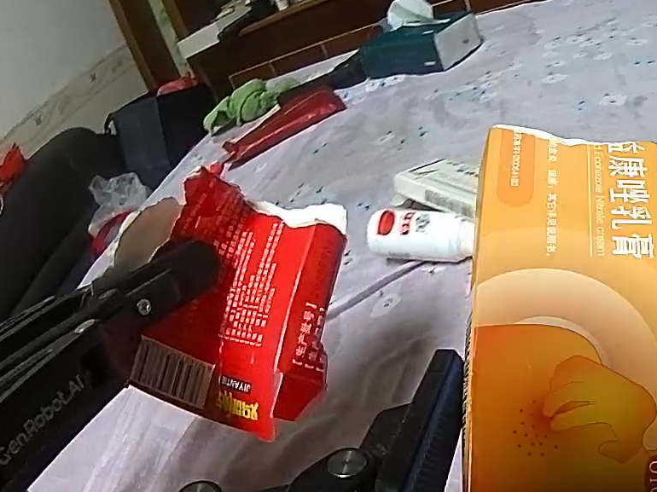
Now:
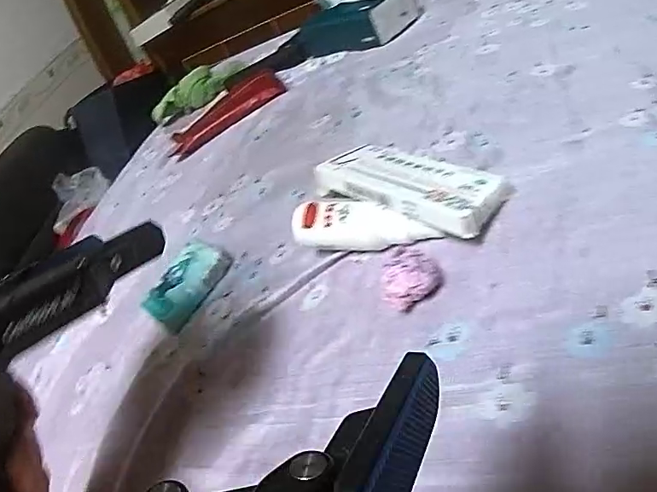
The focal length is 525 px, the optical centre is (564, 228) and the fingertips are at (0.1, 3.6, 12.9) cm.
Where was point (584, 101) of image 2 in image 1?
out of view
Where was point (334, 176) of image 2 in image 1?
[415, 185]
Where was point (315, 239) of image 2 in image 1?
[390, 246]
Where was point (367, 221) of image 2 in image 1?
[446, 231]
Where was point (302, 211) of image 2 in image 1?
[377, 218]
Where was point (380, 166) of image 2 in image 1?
[460, 179]
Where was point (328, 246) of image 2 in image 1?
[401, 255]
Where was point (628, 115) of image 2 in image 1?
out of view
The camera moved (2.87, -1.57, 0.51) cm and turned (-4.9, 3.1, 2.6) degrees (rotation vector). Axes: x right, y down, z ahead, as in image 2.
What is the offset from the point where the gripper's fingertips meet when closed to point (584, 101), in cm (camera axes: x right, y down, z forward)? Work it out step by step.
In image 1: out of view, so can't triangulate
Depth by eye ≈ 36.5 cm
Right of the camera ≈ 1.4 cm
Down from the camera ≈ -9.1 cm
From the fingertips = (right, down, depth) − fingertips = (1.4, -9.1, 36.5) − (0.1, 3.6, 12.9) = (1.3, -12.7, 23.6) cm
If I closed now, would that point be between the fingertips? no
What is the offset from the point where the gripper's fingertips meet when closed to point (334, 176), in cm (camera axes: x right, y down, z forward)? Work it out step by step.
In image 1: (415, 185)
Lens distortion: too large to triangulate
Depth by eye ≈ 28.7 cm
Right of the camera ≈ -13.5 cm
Down from the camera ≈ -3.0 cm
From the fingertips = (right, down, depth) − fingertips = (-13.5, -3.0, 28.7) − (0.1, 3.6, 12.9) = (-13.6, -6.6, 15.8) cm
If I closed now, would that point be between the fingertips? no
